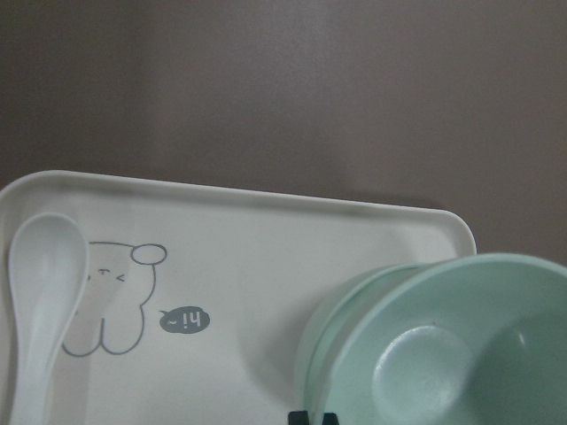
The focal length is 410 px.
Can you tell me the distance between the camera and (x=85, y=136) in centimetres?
22.4

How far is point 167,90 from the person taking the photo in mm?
238

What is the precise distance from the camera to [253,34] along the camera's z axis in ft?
0.837

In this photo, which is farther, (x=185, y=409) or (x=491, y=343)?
(x=185, y=409)

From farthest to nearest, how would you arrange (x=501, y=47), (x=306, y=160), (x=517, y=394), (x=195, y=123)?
(x=501, y=47) → (x=306, y=160) → (x=195, y=123) → (x=517, y=394)

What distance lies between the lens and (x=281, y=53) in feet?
0.858

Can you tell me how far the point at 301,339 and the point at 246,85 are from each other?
164 millimetres

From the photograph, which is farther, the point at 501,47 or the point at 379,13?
the point at 501,47

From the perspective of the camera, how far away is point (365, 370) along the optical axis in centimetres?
20.1

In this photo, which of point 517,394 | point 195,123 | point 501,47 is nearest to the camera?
point 517,394

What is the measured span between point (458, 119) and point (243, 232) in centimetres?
18.6

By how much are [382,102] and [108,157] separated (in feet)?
0.598

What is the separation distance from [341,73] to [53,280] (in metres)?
0.212

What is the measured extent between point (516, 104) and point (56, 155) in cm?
33.3

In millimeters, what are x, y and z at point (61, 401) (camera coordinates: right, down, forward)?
(-119, 100, 221)

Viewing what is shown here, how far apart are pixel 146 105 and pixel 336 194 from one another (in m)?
0.130

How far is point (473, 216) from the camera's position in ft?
1.044

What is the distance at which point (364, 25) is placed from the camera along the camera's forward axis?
282 mm

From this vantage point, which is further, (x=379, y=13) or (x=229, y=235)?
(x=379, y=13)

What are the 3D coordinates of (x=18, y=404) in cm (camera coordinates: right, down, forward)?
(-12.9, 9.2, 19.8)

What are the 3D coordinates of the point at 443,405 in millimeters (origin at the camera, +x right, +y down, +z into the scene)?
(81, 97, 210)

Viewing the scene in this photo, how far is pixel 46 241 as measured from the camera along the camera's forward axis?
0.202 meters

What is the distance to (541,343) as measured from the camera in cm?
19.2
